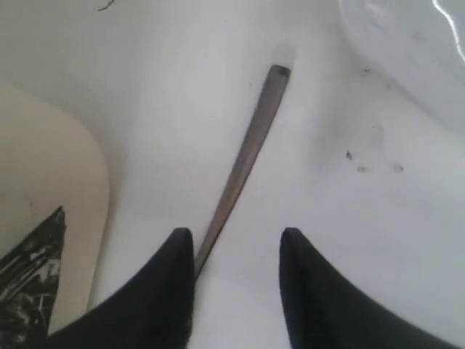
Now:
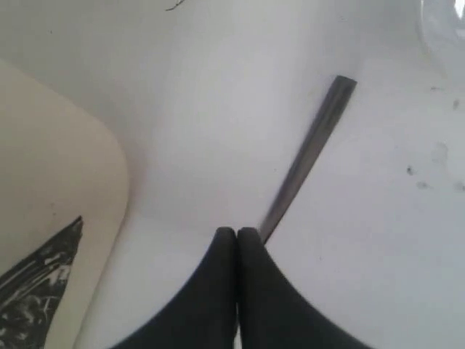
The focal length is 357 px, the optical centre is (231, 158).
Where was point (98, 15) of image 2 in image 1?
[33, 18]
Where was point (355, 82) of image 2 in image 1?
[289, 70]
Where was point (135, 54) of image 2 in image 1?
[73, 57]
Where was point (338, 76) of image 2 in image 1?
[273, 66]
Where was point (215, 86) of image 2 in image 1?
[156, 84]
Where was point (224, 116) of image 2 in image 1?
[167, 114]
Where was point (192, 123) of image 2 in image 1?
[136, 124]
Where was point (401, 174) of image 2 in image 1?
[340, 159]
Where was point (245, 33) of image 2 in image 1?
[181, 26]
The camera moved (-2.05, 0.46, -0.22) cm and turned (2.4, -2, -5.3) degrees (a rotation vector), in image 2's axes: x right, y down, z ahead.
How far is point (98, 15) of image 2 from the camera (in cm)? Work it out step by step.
In image 1: (33, 18)
Lens distortion: small
With the camera's turn undone = (33, 18) rotated by (-2.4, 2, 5.3) degrees = (65, 21)
Disparity in x = 65 − 98 = -33 px
Pixels from centre = 65 − 231 = -166 px
Depth = (focal length × move right − pixels from centre × move ahead) / disparity = (357 × (-2.05) − (-166) × (-0.22)) / (-33) = (-731.85 − 36.52) / (-33) = -768.37 / (-33) = 23.3 cm
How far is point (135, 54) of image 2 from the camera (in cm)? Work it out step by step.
In image 1: (73, 57)
Lens distortion: small
With the camera's turn undone = (73, 57) rotated by (-2.4, 2, 5.3) degrees = (98, 61)
Disparity in x = 98 − 135 = -37 px
Pixels from centre = 98 − 231 = -133 px
Depth = (focal length × move right − pixels from centre × move ahead) / disparity = (357 × (-2.05) − (-133) × (-0.22)) / (-37) = (-731.85 − 29.26) / (-37) = -761.11 / (-37) = 20.6 cm
